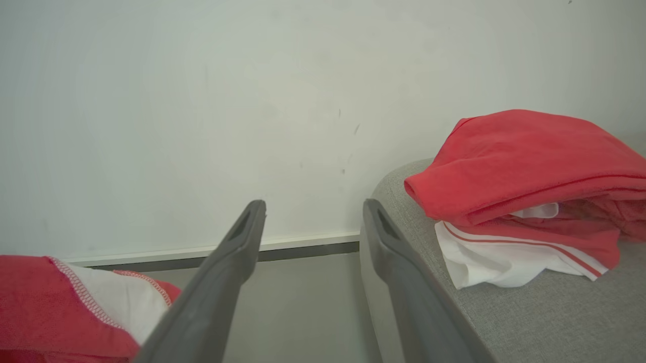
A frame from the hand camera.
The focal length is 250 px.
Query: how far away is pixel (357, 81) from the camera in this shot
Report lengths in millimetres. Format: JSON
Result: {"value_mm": 432}
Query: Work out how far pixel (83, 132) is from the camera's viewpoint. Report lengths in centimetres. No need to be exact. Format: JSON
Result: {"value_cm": 46}
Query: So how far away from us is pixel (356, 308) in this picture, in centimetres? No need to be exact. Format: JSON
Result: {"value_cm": 54}
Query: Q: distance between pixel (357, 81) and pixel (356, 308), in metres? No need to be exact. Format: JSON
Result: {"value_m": 0.46}
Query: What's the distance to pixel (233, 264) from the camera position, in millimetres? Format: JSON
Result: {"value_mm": 83}
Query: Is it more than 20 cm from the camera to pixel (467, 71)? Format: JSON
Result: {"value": true}
